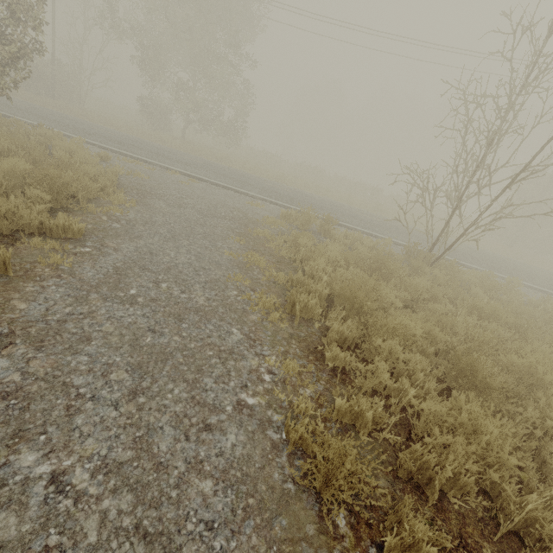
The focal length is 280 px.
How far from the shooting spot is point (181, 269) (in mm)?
4859

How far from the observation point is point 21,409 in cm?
214

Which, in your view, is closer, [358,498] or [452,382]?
[358,498]

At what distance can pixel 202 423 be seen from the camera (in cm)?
246

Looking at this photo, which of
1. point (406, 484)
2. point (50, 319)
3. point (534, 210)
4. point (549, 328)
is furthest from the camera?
point (534, 210)

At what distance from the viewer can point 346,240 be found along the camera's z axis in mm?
8586

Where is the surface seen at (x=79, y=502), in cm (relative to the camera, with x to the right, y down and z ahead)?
(-126, 144, 176)

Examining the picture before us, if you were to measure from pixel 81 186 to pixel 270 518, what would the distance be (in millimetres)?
7105

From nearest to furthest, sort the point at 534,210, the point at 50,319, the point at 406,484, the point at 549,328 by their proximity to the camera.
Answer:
the point at 406,484 < the point at 50,319 < the point at 549,328 < the point at 534,210

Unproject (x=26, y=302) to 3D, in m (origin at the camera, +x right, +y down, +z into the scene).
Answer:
(-2.83, 0.30, 3.13)

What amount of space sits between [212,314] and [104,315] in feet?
4.30

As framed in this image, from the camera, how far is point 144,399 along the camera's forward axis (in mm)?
2506

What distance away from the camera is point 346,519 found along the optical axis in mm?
2109

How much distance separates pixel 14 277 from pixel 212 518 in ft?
11.9

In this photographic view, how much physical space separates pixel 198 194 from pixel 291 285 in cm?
566

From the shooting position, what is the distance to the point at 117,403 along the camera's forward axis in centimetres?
240

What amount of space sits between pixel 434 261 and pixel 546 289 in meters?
7.08

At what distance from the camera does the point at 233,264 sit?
5.64 meters

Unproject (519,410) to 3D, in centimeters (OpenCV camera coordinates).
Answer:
(305, 168, 346)

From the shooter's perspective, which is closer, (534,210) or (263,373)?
(263,373)

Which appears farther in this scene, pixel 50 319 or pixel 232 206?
pixel 232 206

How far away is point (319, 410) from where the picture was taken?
279 centimetres

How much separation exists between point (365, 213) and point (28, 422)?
1598cm
